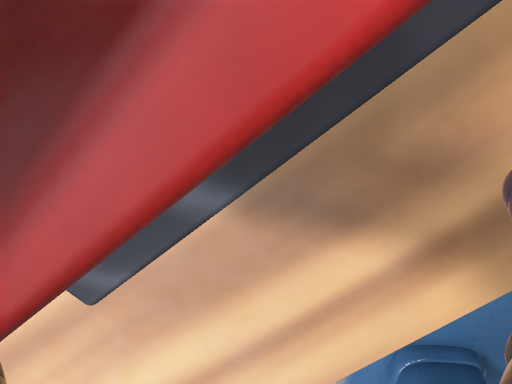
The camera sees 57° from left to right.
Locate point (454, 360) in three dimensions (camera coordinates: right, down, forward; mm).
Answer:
(366, 311, 868)

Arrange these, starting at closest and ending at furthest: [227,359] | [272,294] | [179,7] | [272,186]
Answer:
[179,7]
[272,186]
[272,294]
[227,359]

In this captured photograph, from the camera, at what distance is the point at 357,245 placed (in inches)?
7.47

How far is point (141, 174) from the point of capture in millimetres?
23

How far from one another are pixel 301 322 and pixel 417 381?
2.410 ft

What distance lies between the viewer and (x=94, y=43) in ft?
0.07

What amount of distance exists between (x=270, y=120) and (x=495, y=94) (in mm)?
159

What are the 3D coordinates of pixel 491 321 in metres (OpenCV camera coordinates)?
(0.431, 0.237, 0.862)

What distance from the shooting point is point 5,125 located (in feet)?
0.07

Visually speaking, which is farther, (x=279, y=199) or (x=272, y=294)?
(x=272, y=294)

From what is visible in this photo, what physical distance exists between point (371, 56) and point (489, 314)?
35.90 inches

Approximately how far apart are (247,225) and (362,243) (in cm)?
4.7

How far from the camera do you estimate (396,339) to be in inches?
8.55

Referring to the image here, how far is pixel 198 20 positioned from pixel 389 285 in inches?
7.72

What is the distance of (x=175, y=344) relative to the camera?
220mm

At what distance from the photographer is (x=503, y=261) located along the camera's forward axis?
19.3 centimetres

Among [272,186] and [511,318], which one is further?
[511,318]

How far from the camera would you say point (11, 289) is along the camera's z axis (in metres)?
0.03

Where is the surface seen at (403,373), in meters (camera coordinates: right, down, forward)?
(0.273, 0.336, 0.870)

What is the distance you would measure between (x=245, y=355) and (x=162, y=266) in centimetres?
6.4

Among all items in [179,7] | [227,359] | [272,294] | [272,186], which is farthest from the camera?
[227,359]

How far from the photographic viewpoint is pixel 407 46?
0.07m
